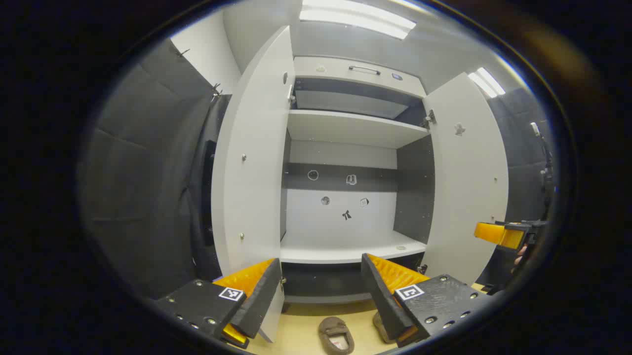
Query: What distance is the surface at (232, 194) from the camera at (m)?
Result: 0.137 m
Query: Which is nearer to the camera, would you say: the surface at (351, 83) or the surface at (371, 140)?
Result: The surface at (351, 83)
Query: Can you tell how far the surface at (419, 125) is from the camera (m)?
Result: 0.472 m
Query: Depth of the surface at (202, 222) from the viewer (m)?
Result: 0.636 m
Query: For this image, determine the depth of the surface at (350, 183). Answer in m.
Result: 0.606 m
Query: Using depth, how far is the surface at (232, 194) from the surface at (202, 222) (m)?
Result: 0.751 m
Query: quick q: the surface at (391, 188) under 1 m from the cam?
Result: Yes
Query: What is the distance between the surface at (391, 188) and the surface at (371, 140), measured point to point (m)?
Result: 0.241 m
